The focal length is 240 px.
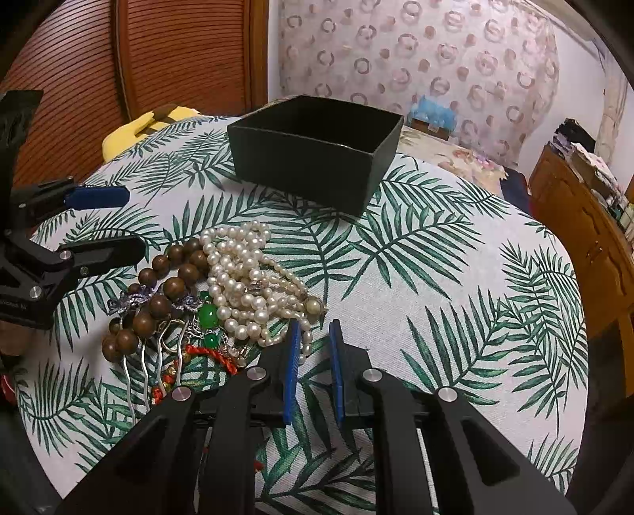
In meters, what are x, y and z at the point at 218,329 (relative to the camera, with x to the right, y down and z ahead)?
(-0.055, 0.035, 0.127)

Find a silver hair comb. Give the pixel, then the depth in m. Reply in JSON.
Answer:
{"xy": [158, 356], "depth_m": 0.114}

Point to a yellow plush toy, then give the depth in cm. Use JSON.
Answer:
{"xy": [146, 123], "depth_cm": 48.6}

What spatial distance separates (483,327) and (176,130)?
49.6 cm

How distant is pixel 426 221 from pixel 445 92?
1967 mm

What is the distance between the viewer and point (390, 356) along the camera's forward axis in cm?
12.3

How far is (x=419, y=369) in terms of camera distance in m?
0.118

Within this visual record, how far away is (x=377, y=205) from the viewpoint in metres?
0.201

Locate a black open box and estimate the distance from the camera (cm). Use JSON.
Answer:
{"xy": [300, 174], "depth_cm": 18.1}

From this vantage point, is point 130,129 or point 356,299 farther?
point 130,129

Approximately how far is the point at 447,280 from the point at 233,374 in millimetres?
149

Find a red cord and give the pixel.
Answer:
(209, 352)

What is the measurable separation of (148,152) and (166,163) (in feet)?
0.276

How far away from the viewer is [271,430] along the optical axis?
0.098 metres

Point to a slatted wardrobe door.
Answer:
(138,59)

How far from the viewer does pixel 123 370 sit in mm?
105

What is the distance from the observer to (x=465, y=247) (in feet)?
0.578

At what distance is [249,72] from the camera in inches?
39.03

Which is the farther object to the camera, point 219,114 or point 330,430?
point 219,114

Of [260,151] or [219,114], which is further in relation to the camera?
[219,114]

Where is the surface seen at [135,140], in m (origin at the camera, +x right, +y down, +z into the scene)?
(-0.492, -0.348, 0.461)

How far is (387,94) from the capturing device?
1.553 metres
